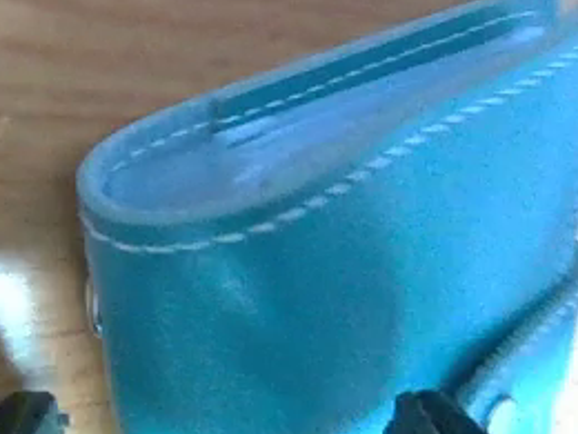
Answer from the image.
Seen from the camera, pixel (85, 294) lies at a depth of 0.096m.
The range from the camera to the card holder at (363, 281) is 0.092m.
Between pixel (196, 252) and pixel (465, 5), the one that comes first in depth is pixel (196, 252).
Of pixel (490, 205) and pixel (167, 5), the more distant from the viewpoint is pixel (490, 205).
The estimated distance from pixel (490, 205) to the card holder at (363, 281) is 0.023m.
Comparing how far pixel (527, 148) and pixel (296, 210) are from the camera, the nearer is pixel (296, 210).
The segment joining pixel (296, 210) and pixel (167, 5) has a length of 0.025m.
The actual distance between pixel (527, 148) and pixel (196, 252) is close to 0.049m.
